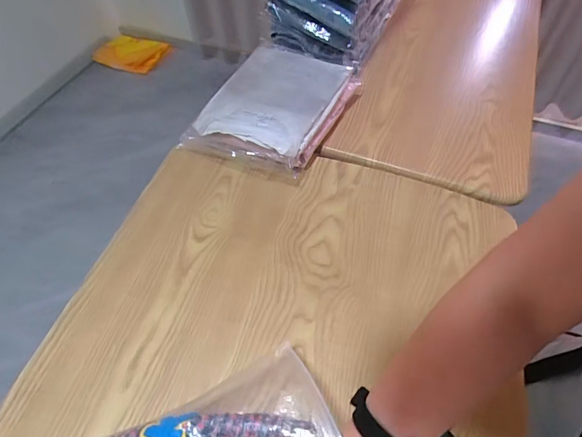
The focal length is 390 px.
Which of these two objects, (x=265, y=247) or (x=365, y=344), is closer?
(x=365, y=344)

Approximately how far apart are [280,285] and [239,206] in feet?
0.503

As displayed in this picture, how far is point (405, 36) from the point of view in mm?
1006

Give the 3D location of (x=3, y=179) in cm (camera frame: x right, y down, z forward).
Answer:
(-121.0, -16.4, 162.4)

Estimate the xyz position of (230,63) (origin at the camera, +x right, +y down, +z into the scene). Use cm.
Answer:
(-31.8, -81.8, 204.0)

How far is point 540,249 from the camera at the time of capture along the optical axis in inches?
10.43

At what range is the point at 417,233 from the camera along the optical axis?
0.595m

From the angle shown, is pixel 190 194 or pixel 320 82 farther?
pixel 320 82

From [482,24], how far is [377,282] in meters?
1.338

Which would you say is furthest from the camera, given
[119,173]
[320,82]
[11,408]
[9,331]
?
[119,173]

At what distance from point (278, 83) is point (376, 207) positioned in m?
0.287

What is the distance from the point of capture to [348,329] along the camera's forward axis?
501 mm

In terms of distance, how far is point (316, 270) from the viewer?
1.812 feet

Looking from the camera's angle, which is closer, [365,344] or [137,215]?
[365,344]

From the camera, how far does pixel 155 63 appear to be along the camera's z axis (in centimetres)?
208.0

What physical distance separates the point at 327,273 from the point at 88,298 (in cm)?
33.4

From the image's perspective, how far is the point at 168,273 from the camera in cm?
56.1

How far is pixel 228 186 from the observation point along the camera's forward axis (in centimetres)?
64.1

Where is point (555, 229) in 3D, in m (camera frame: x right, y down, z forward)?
(0.176, 0.007, 0.257)

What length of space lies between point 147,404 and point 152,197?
32.4cm

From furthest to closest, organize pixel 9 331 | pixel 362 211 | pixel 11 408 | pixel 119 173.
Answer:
1. pixel 119 173
2. pixel 9 331
3. pixel 362 211
4. pixel 11 408

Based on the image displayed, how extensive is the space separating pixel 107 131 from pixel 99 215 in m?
0.478

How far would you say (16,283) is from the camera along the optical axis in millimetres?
1339
